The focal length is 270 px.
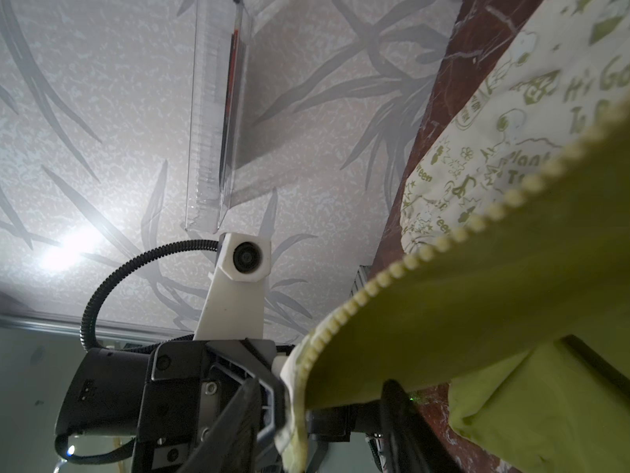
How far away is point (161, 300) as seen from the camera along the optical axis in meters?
0.696

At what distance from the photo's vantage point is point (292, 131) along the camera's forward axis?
537mm

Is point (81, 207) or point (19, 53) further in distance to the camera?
point (81, 207)

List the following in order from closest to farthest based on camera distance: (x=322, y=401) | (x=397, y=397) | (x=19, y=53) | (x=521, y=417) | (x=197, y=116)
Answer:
(x=397, y=397) < (x=322, y=401) < (x=521, y=417) < (x=197, y=116) < (x=19, y=53)

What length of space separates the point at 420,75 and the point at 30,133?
0.752 m

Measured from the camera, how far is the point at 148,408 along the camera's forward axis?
0.147 m

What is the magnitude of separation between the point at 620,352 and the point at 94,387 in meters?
0.343

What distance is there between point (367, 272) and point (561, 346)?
47.8 centimetres

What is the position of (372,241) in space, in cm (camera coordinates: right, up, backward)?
(14.0, -1.2, -65.0)

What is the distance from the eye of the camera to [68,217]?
59.1 cm

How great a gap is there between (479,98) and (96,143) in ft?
2.151

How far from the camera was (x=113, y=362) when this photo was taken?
20.0 centimetres

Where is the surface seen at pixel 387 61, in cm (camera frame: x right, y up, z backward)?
(13.4, 30.2, -49.2)

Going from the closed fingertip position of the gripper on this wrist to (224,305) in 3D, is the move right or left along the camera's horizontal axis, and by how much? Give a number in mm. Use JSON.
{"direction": "left", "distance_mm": 63}

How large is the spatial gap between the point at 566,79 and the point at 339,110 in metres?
0.408

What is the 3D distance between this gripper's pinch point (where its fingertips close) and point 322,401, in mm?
15

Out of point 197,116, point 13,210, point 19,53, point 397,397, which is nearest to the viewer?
point 397,397

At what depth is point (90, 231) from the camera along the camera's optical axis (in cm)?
60.7

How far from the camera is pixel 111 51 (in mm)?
468

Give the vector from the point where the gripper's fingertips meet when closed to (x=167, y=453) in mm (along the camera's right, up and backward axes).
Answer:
(-83, -64, -56)

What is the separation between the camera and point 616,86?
0.125 m

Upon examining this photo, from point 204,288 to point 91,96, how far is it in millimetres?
433

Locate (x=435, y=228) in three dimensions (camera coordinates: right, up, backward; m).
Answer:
(0.149, 0.009, -0.328)

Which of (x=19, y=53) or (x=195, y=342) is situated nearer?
(x=195, y=342)

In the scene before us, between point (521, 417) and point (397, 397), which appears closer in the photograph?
point (397, 397)

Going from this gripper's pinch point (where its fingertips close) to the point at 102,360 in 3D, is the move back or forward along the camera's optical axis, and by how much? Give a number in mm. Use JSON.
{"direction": "forward", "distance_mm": 105}

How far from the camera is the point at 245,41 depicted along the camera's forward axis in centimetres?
44.1
